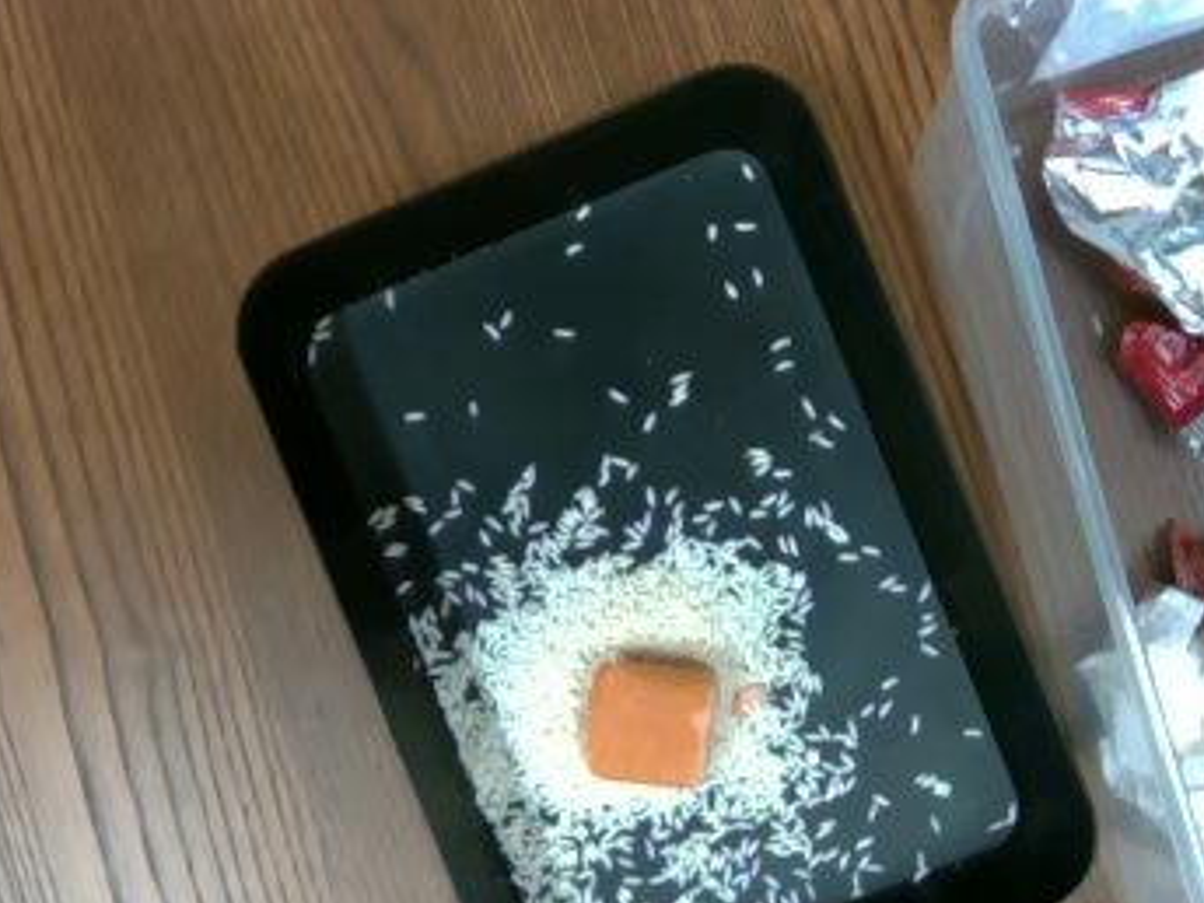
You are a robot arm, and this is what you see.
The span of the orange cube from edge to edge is 3.8 centimetres.
